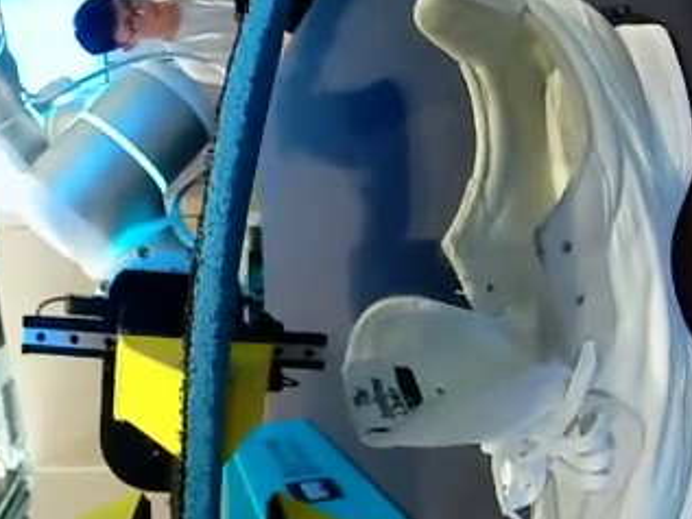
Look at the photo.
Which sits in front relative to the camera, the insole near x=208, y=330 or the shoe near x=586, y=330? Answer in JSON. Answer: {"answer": "insole"}
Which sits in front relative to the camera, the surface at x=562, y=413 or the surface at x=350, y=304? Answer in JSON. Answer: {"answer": "surface at x=562, y=413"}
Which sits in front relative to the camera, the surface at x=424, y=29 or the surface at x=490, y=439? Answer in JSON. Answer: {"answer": "surface at x=490, y=439"}
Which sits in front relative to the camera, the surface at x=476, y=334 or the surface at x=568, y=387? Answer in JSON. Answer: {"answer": "surface at x=568, y=387"}
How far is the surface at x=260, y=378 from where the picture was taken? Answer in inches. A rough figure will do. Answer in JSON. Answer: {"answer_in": 5}
